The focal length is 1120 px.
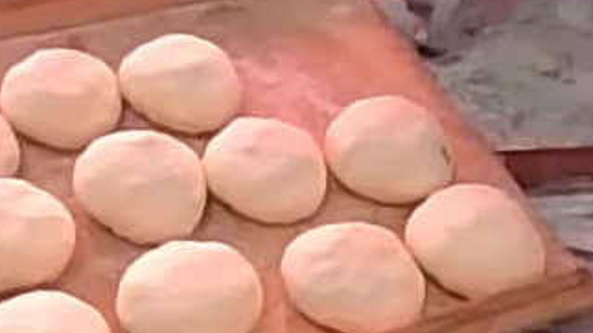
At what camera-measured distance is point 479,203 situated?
0.652m

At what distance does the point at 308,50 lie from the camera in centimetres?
82.0

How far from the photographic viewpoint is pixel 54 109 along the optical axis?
69.5 centimetres

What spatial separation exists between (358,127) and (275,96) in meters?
0.101

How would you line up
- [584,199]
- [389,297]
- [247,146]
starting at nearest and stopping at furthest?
[389,297] < [247,146] < [584,199]

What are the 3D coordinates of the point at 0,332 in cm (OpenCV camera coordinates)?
(-15.0, 8.4, 56.1)

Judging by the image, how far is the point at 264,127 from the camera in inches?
27.26

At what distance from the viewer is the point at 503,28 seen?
0.880 meters

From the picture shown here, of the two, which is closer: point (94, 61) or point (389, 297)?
point (389, 297)

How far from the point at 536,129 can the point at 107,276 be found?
0.363 m

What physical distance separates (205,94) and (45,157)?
10.9 cm

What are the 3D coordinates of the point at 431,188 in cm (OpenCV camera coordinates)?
(8.4, 1.4, 69.3)

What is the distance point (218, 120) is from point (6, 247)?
17.1cm

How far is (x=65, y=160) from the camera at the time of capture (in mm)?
704

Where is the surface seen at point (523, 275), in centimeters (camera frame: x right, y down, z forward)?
(12.9, 6.2, 63.4)

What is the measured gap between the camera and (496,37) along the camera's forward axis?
88.6 cm

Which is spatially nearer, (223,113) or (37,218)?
(37,218)

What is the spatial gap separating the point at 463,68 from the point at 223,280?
35.5 cm

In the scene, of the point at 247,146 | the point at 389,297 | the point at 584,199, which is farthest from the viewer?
the point at 584,199

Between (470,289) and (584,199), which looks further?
(584,199)

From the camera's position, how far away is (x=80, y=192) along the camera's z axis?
660mm

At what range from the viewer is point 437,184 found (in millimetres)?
691

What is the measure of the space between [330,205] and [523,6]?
29.0cm
